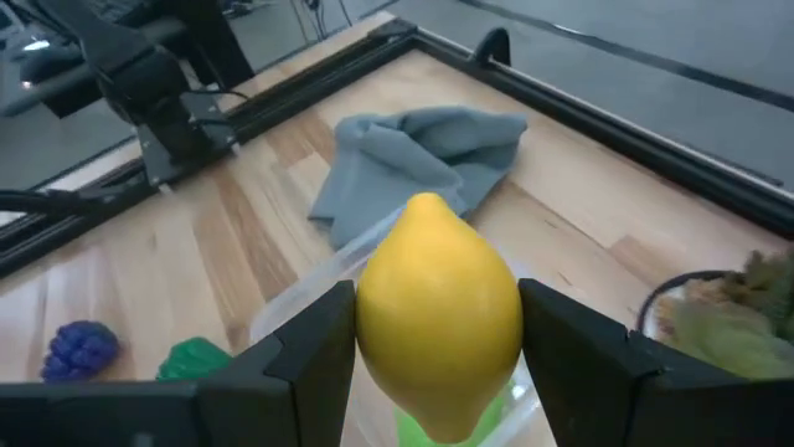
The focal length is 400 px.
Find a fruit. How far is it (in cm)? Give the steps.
Location: (439, 320)
Opposite edges: (372, 256), (504, 384)
Apparent span = sqrt((504 - 372)^2 + (384 - 256)^2) = 184 px
Real span: about 4.4 cm
Depth = focal length * real span / apparent span = 400 * 4.4 / 184 = 9.6 cm
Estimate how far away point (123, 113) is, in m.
0.481
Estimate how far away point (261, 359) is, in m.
0.065
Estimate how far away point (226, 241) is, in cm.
44.8
